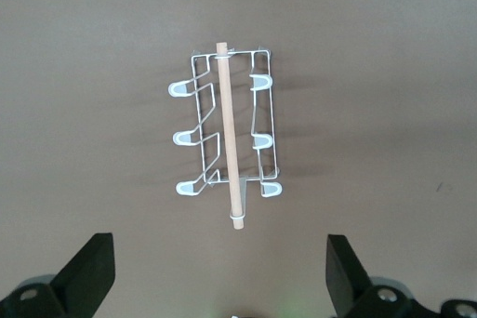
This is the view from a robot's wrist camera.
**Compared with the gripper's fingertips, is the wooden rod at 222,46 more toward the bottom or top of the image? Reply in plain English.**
The wooden rod at 222,46 is closer to the top edge than the gripper's fingertips.

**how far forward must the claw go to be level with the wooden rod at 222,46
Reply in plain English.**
Moving straight along its axis, the tool tip reaches the level of the wooden rod at 222,46 after 0.296 meters.

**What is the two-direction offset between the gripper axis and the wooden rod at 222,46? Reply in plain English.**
To center the wooden rod at 222,46 on the tool axis, the gripper moves 0.015 meters to the left and 0.128 meters up.

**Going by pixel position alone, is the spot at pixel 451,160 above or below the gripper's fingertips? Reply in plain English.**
The spot at pixel 451,160 appears above the gripper's fingertips in the frame.

